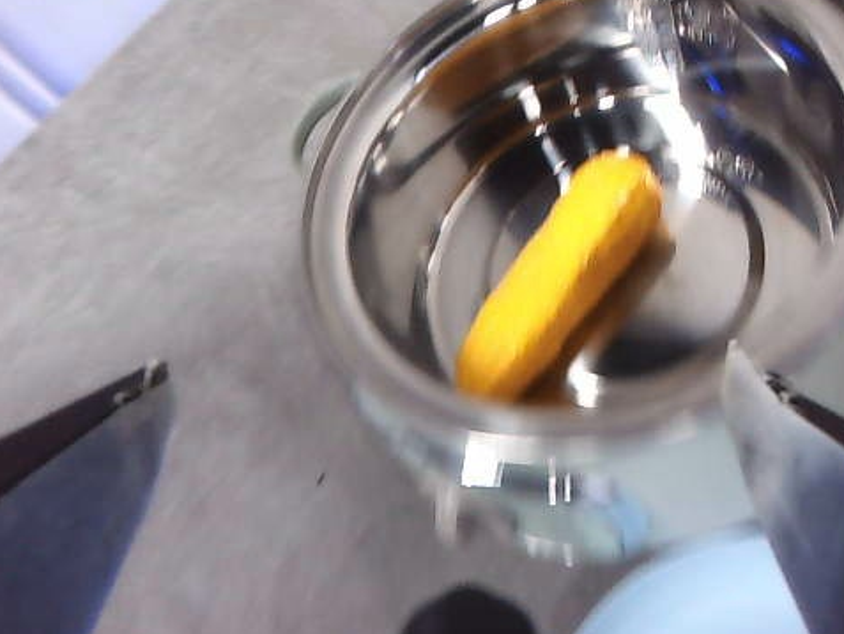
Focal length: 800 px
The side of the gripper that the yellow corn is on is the right.
